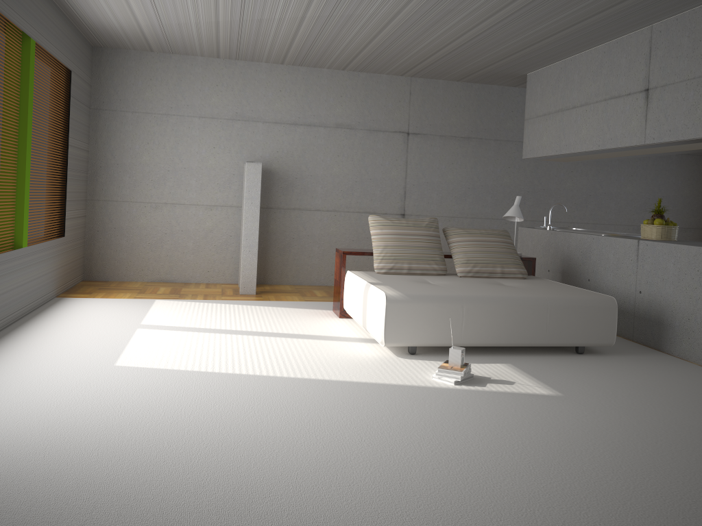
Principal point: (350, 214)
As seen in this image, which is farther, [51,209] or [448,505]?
[51,209]

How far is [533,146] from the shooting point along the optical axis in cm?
818

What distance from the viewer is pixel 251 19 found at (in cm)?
649

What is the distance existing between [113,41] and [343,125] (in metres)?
3.25

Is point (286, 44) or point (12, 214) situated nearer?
point (12, 214)

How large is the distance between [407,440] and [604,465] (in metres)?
0.98

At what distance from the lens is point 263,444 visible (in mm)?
3066

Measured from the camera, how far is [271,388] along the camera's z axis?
396 cm

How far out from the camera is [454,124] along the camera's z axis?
918cm

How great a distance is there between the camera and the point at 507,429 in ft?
11.3

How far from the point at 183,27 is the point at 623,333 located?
5827mm

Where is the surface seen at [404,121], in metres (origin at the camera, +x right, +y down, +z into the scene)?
(0.79, -1.38, 9.01)

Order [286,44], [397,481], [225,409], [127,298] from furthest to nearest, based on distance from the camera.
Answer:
[286,44]
[127,298]
[225,409]
[397,481]

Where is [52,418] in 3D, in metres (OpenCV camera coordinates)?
(-1.61, 1.10, 3.27)

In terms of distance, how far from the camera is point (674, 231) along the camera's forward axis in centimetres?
622

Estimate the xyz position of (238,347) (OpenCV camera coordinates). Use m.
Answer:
(-0.92, 1.10, 4.99)

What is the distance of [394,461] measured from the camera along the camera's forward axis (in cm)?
294

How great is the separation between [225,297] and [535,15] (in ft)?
15.4

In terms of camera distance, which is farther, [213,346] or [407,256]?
[407,256]

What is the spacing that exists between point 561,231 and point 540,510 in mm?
5460

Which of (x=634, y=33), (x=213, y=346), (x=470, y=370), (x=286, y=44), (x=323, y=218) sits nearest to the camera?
(x=470, y=370)

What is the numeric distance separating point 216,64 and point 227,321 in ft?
13.2

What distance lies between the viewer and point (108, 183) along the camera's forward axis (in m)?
8.18
